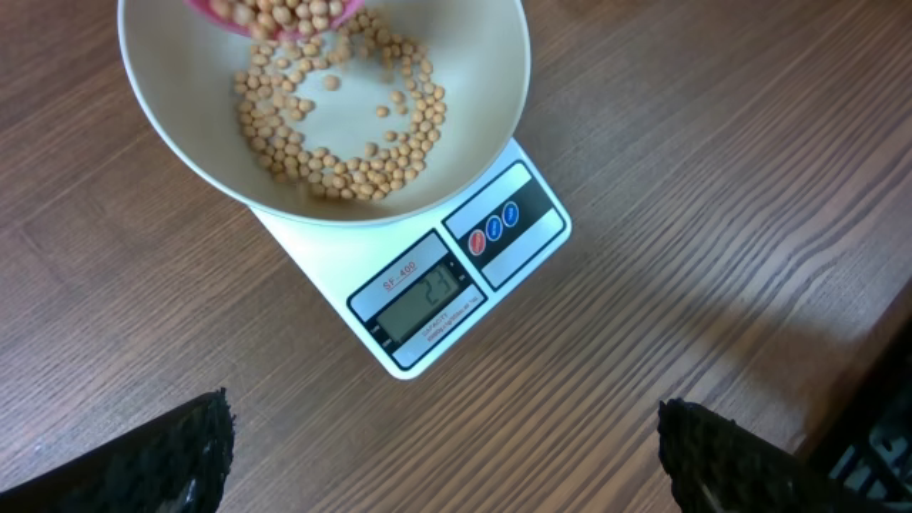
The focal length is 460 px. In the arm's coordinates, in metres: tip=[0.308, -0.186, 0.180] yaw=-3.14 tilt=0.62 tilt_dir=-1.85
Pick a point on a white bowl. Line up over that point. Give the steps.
White bowl: at (185, 56)
Where the gripper would land: (395, 357)
Offset right in the picture ≈ -0.103 m
Offset up in the picture ≈ 0.137 m
Picture right, in the arm's axes = (cos(yaw), sin(yaw)) = (cos(-3.14), sin(-3.14)) = (-1.000, -0.002)
Picture up, in the arm's axes = (-sin(yaw), cos(yaw)) = (0.002, -1.000)
Move = offset right × picture right + offset up × picture up = -0.103 × (-1.000, -0.002) + 0.137 × (0.002, -1.000) = (0.103, -0.137) m
New position = tip + move = (0.308, -0.186) + (0.103, -0.137) = (0.411, -0.323) m
Distance to move = √(0.103² + (-0.137)²) = 0.171 m
Already lined up (within 0.02 m)? 0.171 ≥ 0.02, so no
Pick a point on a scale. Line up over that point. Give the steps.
Scale: at (413, 277)
Where the gripper would land: (395, 357)
Offset right in the picture ≈ 0.009 m
Offset up in the picture ≈ 0.047 m
Picture right, in the arm's axes = (cos(yaw), sin(yaw)) = (cos(-3.14), sin(-3.14)) = (-1.000, -0.002)
Picture up, in the arm's axes = (-sin(yaw), cos(yaw)) = (0.002, -1.000)
Move = offset right × picture right + offset up × picture up = 0.009 × (-1.000, -0.002) + 0.047 × (0.002, -1.000) = (-0.009, -0.047) m
New position = tip + move = (0.308, -0.186) + (-0.009, -0.047) = (0.299, -0.233) m
Distance to move = √((-0.009)² + (-0.047)²) = 0.048 m
Already lined up (within 0.02 m)? 0.048 ≥ 0.02, so no
